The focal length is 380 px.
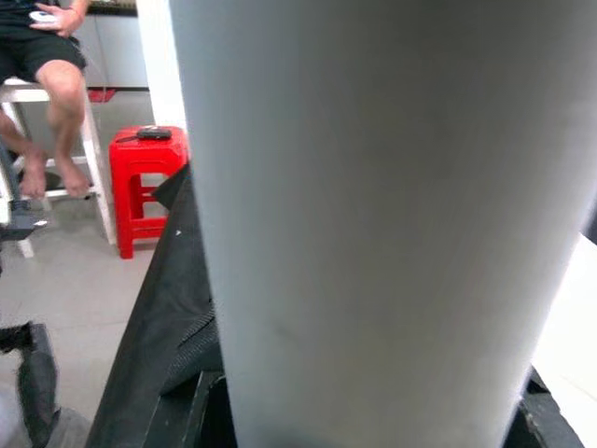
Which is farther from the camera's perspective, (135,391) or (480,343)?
(135,391)

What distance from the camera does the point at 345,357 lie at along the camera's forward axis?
0.05 metres

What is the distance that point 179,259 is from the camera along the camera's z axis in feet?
1.17

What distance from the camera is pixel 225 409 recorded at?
0.07 meters

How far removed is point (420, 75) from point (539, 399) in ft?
0.20

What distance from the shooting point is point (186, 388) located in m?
0.07

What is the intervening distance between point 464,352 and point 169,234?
0.38 metres

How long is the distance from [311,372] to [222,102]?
0.132 ft

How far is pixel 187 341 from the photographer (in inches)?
2.95

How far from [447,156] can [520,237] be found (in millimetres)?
15

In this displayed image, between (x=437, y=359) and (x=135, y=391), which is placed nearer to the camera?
(x=437, y=359)

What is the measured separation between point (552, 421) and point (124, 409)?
250mm

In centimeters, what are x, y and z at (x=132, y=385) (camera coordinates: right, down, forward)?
(-11.0, 11.2, 25.4)

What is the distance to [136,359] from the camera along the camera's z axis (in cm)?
26.9

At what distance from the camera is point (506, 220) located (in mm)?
44

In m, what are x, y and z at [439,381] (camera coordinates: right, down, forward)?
(0.021, 0.024, 0.055)

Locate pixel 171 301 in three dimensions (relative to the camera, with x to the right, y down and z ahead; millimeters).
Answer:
(-104, 68, 314)

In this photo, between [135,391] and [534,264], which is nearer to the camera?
[534,264]

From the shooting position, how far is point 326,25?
3.9 centimetres

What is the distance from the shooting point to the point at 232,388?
0.07 meters
